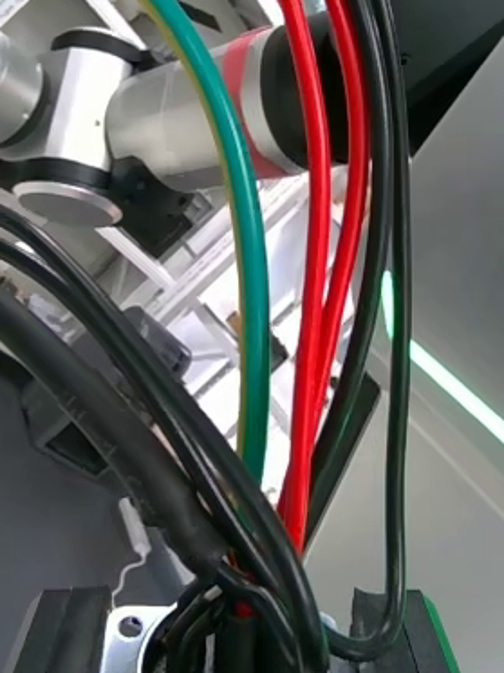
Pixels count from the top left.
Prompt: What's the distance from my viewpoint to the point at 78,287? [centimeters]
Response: It's roughly 9.5 cm from the lens.

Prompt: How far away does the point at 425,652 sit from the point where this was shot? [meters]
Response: The camera is 0.103 m from the point at 425,652.

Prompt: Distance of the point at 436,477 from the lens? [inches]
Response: The depth is 8.0 in.

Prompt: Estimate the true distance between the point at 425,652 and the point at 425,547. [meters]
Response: approx 0.100 m

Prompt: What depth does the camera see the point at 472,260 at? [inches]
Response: The point at 472,260 sits about 7.8 in away.

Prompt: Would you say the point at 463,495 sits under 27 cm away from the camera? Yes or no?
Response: Yes

